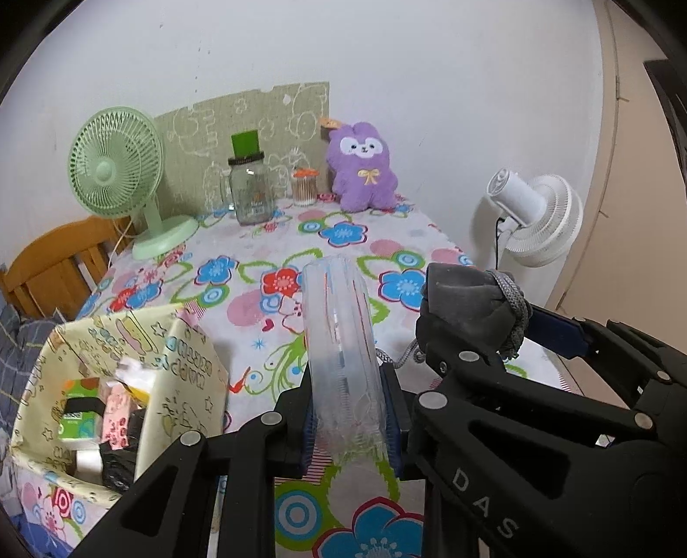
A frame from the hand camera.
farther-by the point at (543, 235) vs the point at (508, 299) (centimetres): 42.7
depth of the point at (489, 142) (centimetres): 63.3
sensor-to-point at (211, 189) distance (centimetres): 58.4
